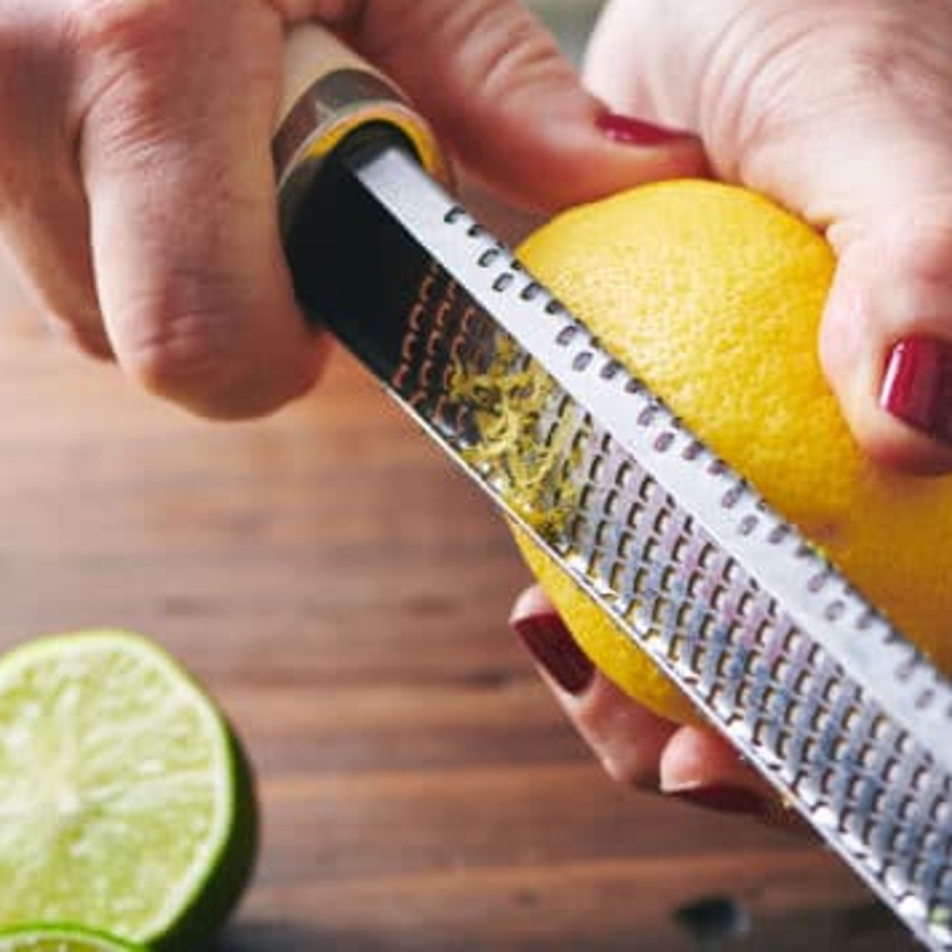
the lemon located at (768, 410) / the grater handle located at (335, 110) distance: 2.9 inches
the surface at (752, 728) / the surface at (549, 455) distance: 1.8 inches
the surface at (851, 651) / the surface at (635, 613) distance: 1.5 inches
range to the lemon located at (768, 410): 14.7 inches
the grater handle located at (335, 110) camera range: 15.3 inches
